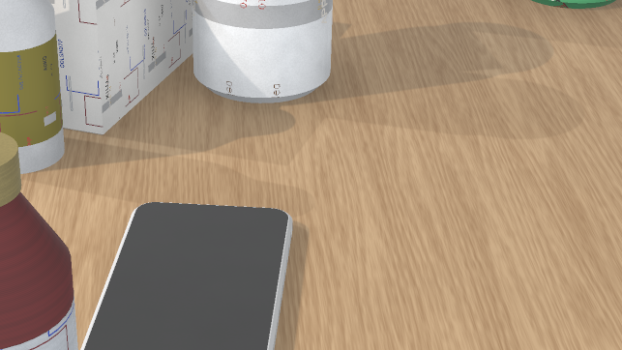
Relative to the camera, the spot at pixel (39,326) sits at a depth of 15.4 inches.
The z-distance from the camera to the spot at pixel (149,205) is 23.9 inches.
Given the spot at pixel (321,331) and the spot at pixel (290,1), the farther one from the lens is the spot at pixel (290,1).
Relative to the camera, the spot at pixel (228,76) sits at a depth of 28.4 inches.
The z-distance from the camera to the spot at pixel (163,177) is 25.6 inches.
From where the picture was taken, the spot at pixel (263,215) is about 23.7 inches away.
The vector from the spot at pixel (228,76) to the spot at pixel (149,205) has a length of 5.3 inches.
